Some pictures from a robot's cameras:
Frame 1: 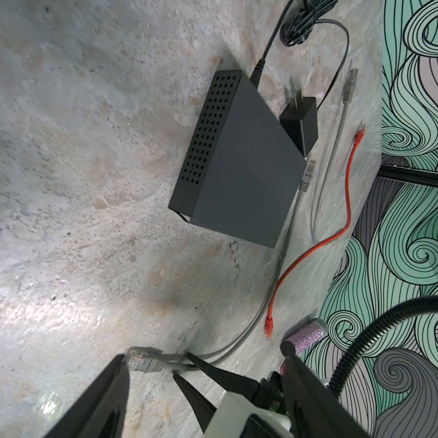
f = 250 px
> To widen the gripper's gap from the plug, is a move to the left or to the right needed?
Left
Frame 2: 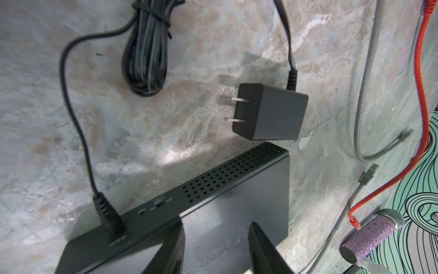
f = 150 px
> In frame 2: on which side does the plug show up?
Left
